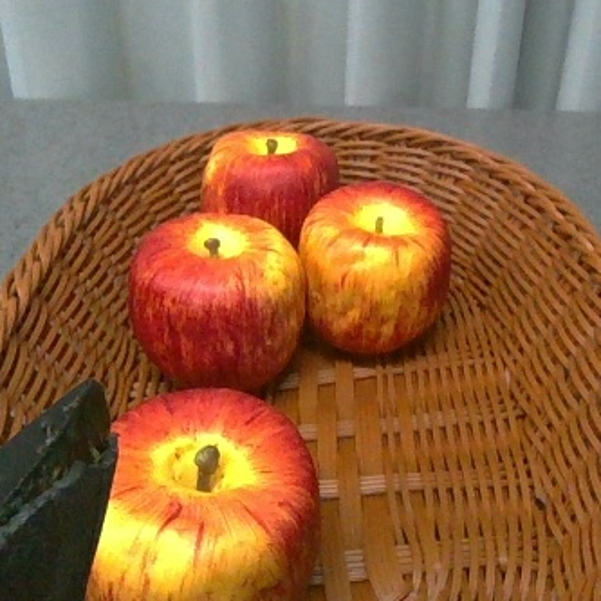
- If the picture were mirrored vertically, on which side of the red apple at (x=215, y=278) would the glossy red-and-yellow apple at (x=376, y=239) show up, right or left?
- right
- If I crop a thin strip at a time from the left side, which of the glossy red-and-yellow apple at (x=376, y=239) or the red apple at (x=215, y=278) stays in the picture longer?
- the glossy red-and-yellow apple
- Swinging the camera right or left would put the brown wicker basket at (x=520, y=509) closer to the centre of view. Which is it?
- right
